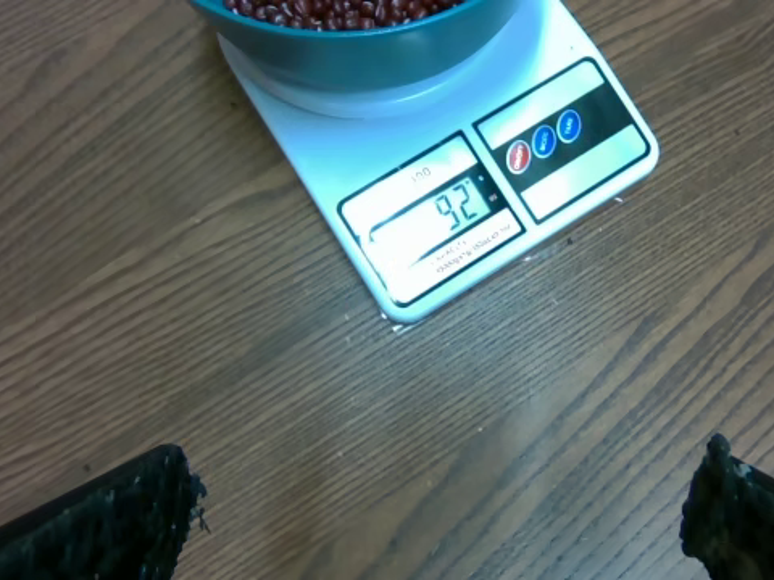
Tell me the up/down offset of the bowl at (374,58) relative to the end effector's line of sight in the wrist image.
Just 6.5 cm up.
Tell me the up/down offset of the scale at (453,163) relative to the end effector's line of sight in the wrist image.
Just 2.0 cm up.
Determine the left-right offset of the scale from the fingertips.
About 0.2 cm to the right.
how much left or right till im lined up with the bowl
Probably 2.5 cm to the left.
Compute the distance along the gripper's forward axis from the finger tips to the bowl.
About 12.0 cm along the axis.
